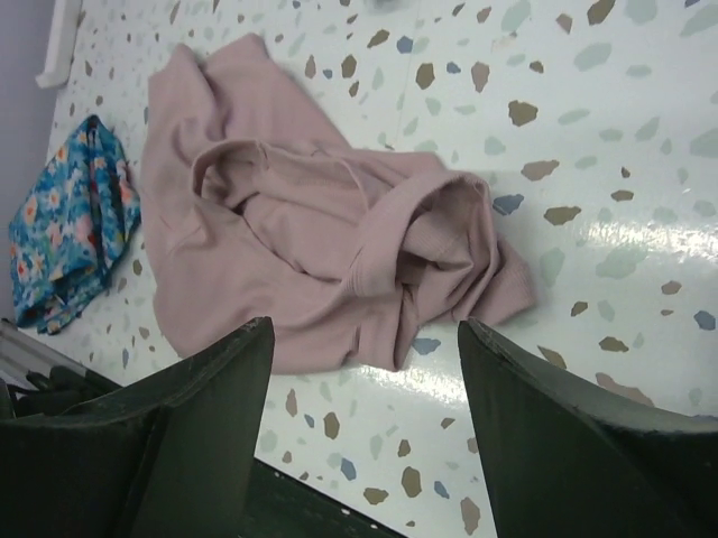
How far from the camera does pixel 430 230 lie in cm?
23.9

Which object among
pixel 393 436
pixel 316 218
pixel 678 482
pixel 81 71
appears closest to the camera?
pixel 678 482

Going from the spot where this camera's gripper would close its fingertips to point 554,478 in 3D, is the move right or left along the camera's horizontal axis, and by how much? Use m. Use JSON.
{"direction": "right", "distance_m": 0.033}

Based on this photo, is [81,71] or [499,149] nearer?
[499,149]

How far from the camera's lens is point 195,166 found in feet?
1.08

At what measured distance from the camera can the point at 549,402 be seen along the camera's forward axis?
0.253 feet

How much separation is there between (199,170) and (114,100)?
1.006 ft

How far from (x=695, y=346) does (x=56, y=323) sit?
25.36 inches

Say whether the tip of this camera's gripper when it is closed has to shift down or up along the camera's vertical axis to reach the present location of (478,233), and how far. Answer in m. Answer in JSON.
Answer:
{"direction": "up", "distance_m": 0.042}

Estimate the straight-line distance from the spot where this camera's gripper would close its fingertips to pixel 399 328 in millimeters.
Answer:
143

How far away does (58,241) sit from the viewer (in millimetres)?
507

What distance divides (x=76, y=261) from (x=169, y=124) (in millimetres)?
180

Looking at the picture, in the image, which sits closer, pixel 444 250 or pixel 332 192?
pixel 444 250

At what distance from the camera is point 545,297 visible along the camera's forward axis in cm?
25.0

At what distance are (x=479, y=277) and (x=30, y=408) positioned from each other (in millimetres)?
454

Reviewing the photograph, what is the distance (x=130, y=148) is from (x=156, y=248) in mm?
168

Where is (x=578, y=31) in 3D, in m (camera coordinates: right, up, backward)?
(0.122, 0.142, -0.254)

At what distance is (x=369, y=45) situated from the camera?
1.099 feet

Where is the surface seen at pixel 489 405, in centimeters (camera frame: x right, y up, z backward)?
(3.1, -3.3, -11.3)

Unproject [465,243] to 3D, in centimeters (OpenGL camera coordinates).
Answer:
(5.4, 1.8, -24.4)

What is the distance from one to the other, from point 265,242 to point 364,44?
17.2cm

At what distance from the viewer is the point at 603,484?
0.194ft

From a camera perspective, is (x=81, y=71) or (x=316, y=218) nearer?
(x=316, y=218)

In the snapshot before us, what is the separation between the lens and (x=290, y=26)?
0.39 metres

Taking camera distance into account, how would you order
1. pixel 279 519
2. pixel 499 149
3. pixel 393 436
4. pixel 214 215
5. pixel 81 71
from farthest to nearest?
pixel 81 71 > pixel 214 215 > pixel 279 519 > pixel 393 436 > pixel 499 149

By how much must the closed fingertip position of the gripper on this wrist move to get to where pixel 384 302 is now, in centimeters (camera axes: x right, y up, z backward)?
(1.2, 0.1, -13.9)

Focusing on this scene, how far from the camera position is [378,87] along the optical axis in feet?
1.07
